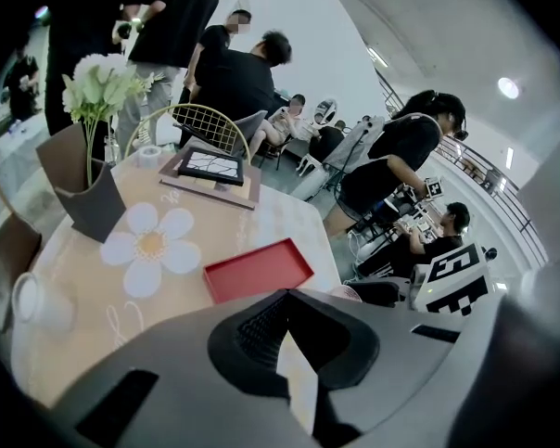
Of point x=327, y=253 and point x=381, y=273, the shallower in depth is point x=327, y=253.
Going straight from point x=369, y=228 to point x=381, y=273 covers five feet.
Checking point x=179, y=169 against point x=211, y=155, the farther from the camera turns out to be point x=211, y=155.
